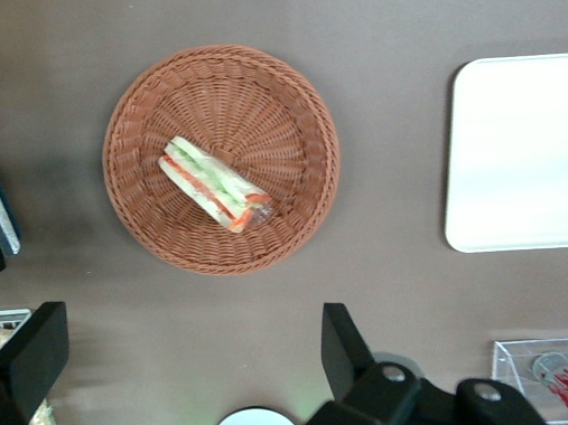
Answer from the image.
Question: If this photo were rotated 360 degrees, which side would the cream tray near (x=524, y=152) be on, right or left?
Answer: right

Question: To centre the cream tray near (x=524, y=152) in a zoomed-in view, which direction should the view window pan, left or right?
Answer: right

